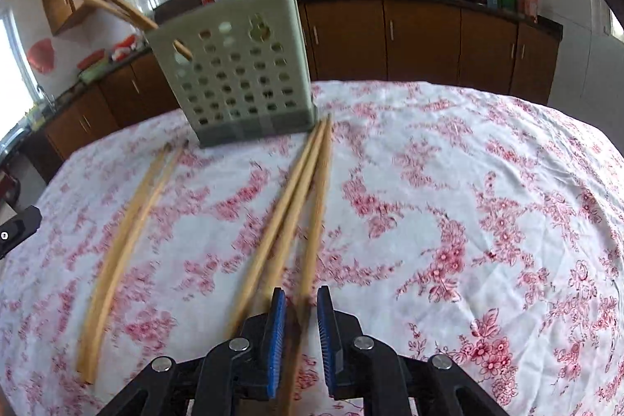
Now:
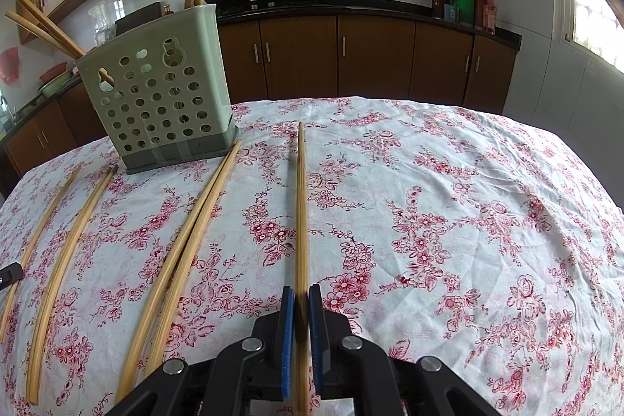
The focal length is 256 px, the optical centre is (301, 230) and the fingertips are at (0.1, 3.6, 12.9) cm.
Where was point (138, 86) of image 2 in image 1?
[219, 60]
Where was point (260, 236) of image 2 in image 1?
[362, 209]
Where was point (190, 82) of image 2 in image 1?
[277, 57]
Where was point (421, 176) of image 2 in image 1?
[494, 163]
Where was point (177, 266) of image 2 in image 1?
[278, 237]
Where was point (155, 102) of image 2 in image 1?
[238, 76]
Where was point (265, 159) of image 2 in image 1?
[352, 137]
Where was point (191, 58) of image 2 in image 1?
[279, 34]
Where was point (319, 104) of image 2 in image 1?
[390, 87]
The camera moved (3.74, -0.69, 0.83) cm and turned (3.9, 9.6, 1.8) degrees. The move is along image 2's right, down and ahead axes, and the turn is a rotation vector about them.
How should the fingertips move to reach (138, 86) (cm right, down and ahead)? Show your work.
Same point in image 1: (219, 60)
Lens distortion: too large to triangulate
Depth by eye: about 15.8 cm
Right of the camera: about -13.8 cm
Down from the camera: about -12.2 cm
From the fingertips = (right, down, depth) - fingertips = (-13.8, -12.2, 15.8) - (0.1, 3.6, 12.9) = (-13.9, -15.8, 2.9) cm
Between the fingers? no
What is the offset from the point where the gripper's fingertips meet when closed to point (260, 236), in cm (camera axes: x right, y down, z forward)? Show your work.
Same point in image 1: (362, 209)
Lens distortion: small
With the camera's turn undone = (362, 209) rotated by (-3.9, -9.6, -1.8) degrees = (317, 226)
Parallax in x = 317 - 260 = 57 px
Pixels from centre = 317 - 301 = 16 px
Depth = (focal length * move right - pixels from centre * move ahead) / parallax = (256 * 3.74 - 16 * 0.83) / 57 = (957.44 - 13.28) / 57 = 944.16 / 57 = 16.6 cm
Right of the camera = (x - centre x) * depth / focal length = (260 - 301) * 16.6 / 256 = -2.7 cm
Down from the camera = (y - centre y) * depth / focal length = (236 - 230) * 16.6 / 256 = 0.4 cm
From the fingertips = (right, down, depth) - fingertips = (-2.7, 0.4, 16.6) - (0.1, 3.6, 12.9) = (-2.8, -3.2, 3.7) cm
Between the fingers? no
